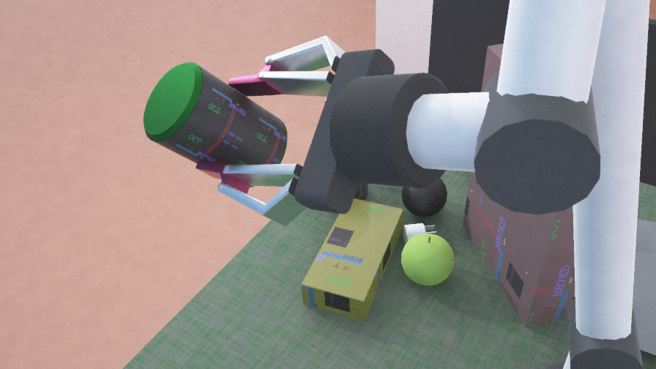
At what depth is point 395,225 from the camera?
81.5cm

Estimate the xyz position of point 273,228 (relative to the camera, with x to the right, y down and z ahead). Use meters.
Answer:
(-0.081, 0.065, 0.878)

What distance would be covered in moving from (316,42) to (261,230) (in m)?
0.46

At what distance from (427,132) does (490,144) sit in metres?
0.05

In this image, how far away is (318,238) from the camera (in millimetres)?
857

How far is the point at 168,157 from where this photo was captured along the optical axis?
97.86 inches

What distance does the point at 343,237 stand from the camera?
801 mm

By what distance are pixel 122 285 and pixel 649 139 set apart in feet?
5.21

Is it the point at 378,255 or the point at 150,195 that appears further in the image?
the point at 150,195

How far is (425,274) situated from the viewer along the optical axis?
74.3cm

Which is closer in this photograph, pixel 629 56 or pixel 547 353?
pixel 629 56

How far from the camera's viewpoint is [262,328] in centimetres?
73.9

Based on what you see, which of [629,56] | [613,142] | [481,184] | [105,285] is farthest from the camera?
[105,285]

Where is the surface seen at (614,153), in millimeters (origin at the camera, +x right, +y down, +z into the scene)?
(199, -22, 408)

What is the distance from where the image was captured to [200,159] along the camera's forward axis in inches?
19.70

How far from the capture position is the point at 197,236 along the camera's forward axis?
2110mm

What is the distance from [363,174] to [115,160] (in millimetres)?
2298
